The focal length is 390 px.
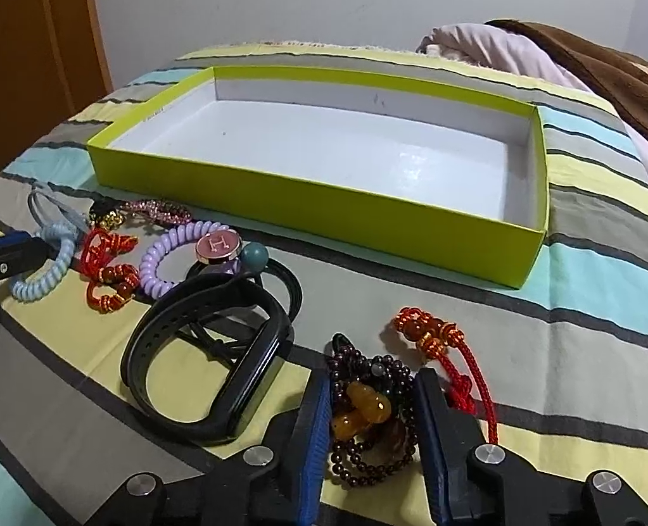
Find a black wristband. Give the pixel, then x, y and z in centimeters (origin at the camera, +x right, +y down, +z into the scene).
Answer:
(214,359), at (-4.3, 3.7, 14.5)

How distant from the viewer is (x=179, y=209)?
21.1cm

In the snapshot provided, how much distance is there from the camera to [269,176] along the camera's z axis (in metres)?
0.18

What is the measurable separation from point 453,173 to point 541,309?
0.11 meters

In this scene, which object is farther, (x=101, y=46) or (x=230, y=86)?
(x=101, y=46)

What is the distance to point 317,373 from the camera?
0.12m

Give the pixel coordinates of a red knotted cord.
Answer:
(448, 352)

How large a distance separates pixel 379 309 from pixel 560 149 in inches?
8.03

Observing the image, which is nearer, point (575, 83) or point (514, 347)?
point (514, 347)

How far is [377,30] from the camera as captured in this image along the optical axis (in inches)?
47.15

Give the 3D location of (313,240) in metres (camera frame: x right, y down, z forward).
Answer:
(-0.005, -0.011, 0.189)

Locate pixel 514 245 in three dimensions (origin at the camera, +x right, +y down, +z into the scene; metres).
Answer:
(0.078, -0.008, 0.146)

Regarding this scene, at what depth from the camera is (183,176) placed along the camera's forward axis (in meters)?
0.20

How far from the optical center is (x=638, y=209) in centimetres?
19.2

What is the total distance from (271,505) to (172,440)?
71mm

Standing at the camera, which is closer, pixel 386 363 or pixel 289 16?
pixel 386 363

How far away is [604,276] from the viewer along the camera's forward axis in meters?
0.16

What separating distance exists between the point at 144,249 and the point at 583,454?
22.3 centimetres

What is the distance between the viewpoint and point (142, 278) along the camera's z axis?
0.560ft
